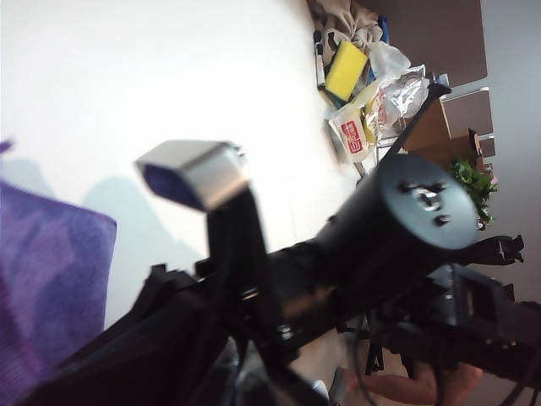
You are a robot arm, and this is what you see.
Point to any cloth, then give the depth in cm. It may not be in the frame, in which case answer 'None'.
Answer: (46, 288), 25.2 cm
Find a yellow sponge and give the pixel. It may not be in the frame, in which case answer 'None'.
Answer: (347, 69)
